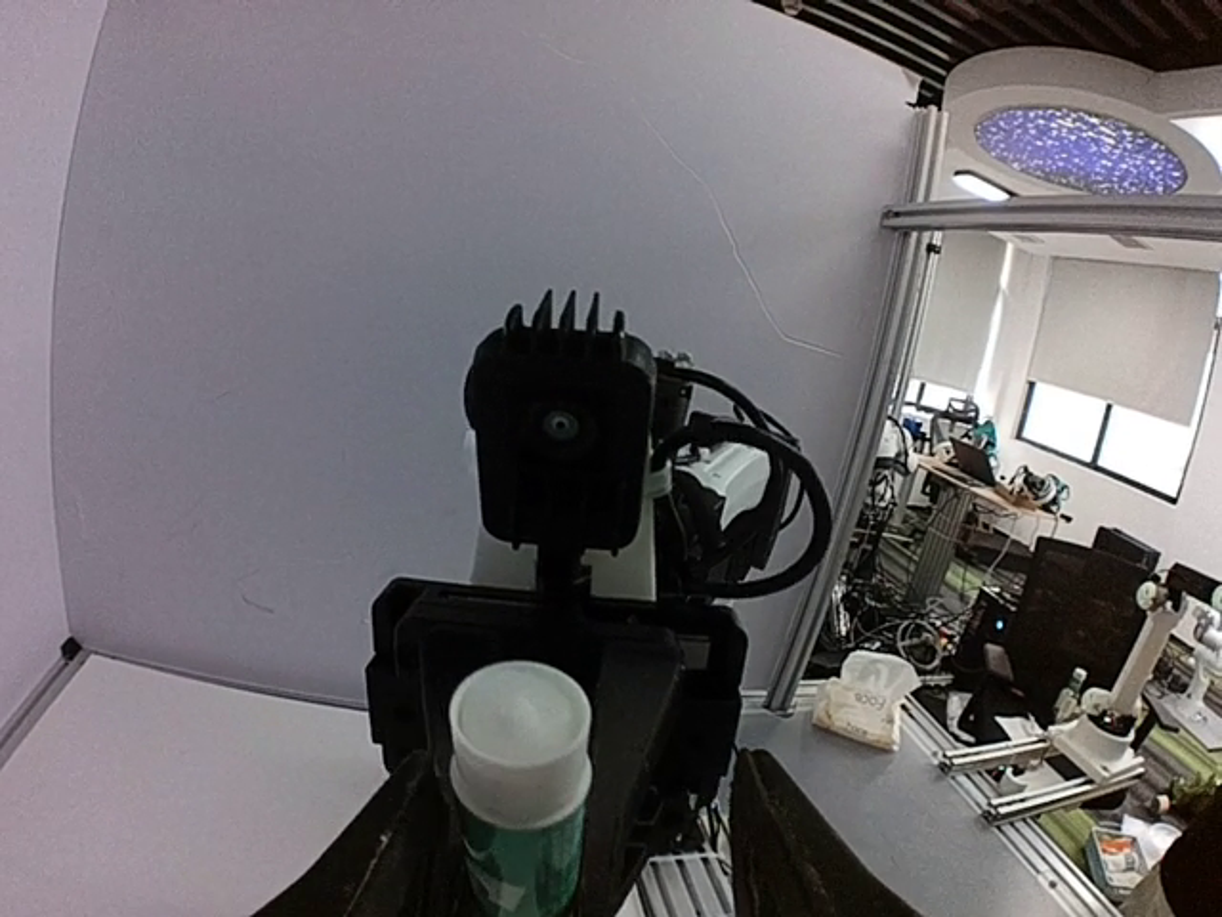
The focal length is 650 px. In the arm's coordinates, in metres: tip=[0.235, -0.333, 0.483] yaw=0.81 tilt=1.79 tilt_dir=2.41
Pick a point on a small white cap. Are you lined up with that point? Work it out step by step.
Small white cap: pixel (520, 715)
Going straight down, the gripper lands at: (569, 878)
Offset right in the image ≈ -0.013 m
Offset up in the image ≈ -0.011 m (as if seen from straight overhead; perspective puts the point's pixel above the landing spot)
Image right, in the arm's axes = (cos(yaw), sin(yaw)) = (cos(0.81), sin(0.81)) = (0.689, 0.724)
Image up, in the arm's axes = (-sin(yaw), cos(yaw)) = (-0.724, 0.689)
Move = offset right × image right + offset up × image up = -0.013 × (0.689, 0.724) + (-0.011) × (-0.724, 0.689) = (-0.001, -0.017) m
Goal = tip + move = (0.235, -0.333) + (-0.001, -0.017) = (0.234, -0.350) m
Distance to move = √((-0.001)² + (-0.017)²) = 0.017 m
Lined up (within 0.02 m)? 0.017 < 0.02, so yes
